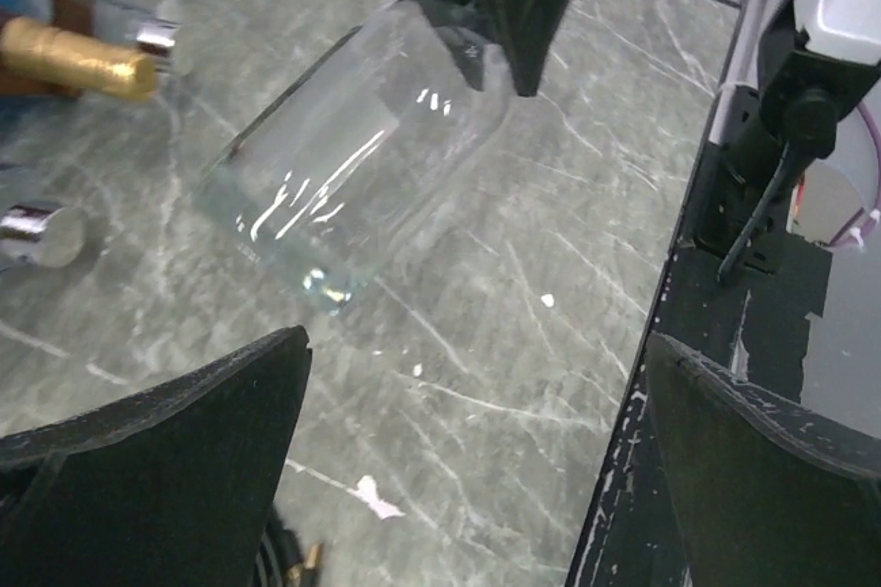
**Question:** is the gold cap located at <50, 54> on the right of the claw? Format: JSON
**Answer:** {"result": false}

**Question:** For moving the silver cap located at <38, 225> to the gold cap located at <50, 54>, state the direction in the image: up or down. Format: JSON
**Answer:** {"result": "up"}

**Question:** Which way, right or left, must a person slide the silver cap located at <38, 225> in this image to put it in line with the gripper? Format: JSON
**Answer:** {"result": "right"}

